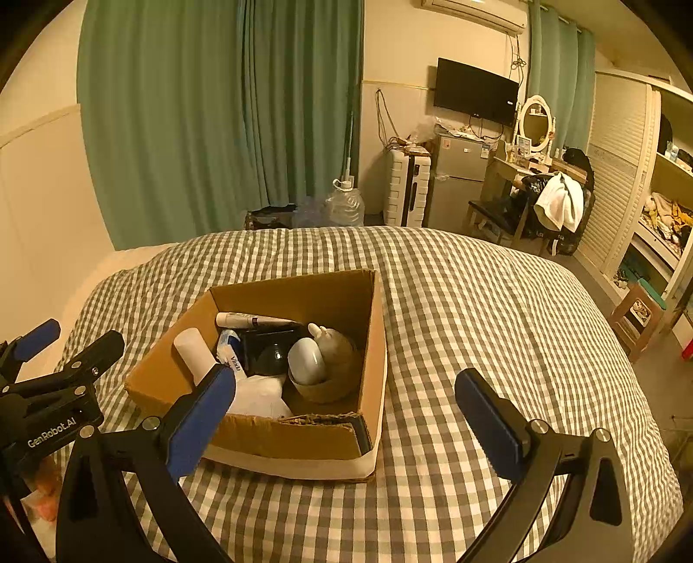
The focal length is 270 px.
the surface at [158, 351] camera distance (cm)	22.4
closest between the surface at [465, 506] and the surface at [401, 187]	surface at [465, 506]
estimated depth of the surface at [310, 122] (cm)	179.8
d(the surface at [465, 506], the surface at [158, 351]) (cm)	32.6
closest to lens, the surface at [415, 275] or the surface at [261, 190]	surface at [415, 275]
